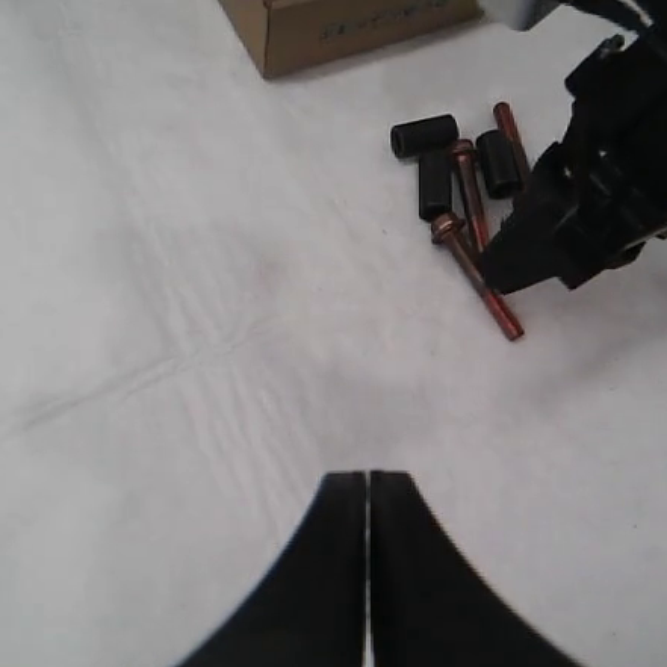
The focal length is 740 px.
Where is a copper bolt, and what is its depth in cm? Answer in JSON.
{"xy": [446, 226], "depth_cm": 38.0}
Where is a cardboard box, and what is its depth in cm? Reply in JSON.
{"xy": [289, 35], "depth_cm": 38.6}
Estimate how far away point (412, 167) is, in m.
0.408
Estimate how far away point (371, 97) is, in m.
0.420
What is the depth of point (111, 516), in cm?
32.8
